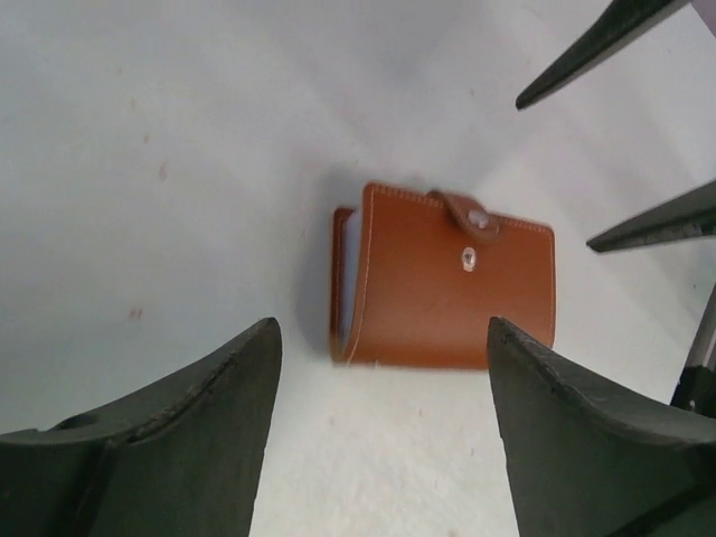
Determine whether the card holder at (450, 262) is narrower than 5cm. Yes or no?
No.
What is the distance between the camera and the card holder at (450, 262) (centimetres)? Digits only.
21.2
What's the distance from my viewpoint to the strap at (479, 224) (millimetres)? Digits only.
215
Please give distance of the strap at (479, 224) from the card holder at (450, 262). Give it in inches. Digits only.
0.9
